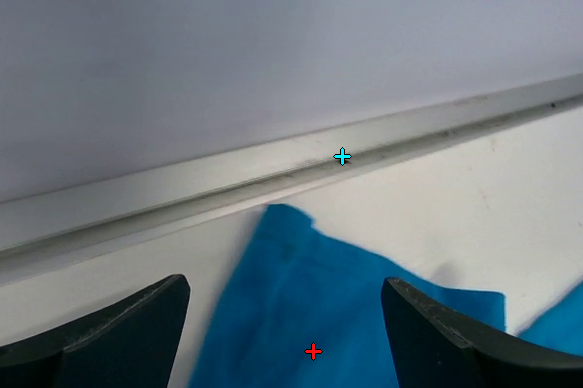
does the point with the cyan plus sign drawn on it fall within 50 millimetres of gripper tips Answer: No
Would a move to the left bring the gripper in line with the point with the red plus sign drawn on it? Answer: No
